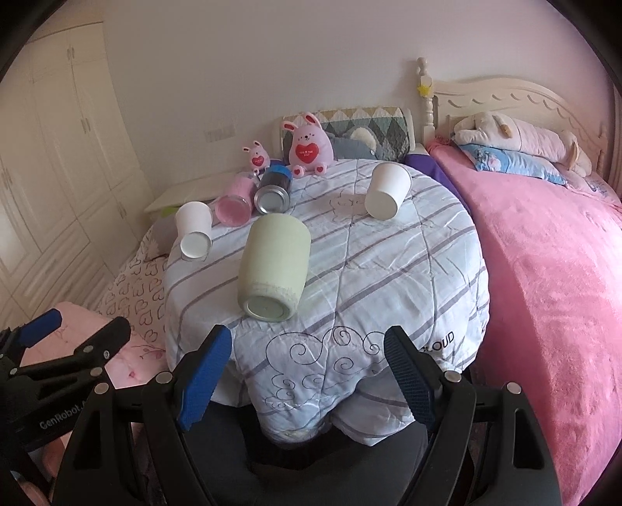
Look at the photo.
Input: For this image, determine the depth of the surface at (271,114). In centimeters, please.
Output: Around 126 cm.
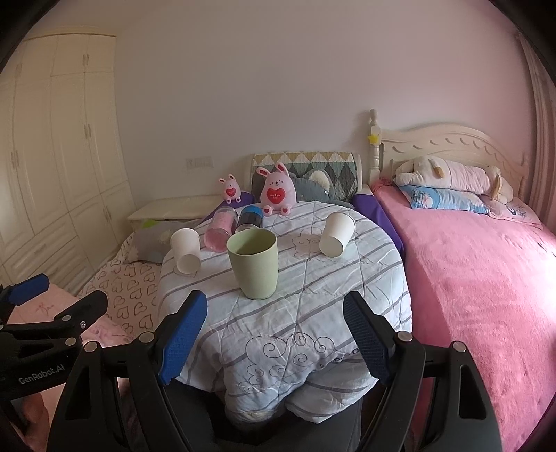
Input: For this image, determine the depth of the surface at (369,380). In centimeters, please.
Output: Around 28 cm.
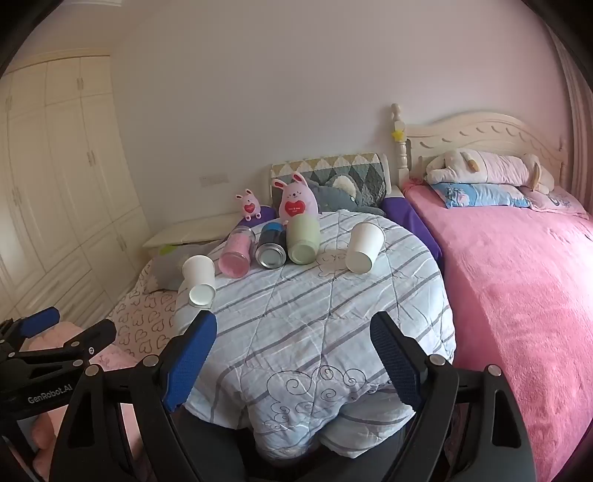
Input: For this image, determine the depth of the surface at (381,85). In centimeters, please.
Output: Around 101 cm.
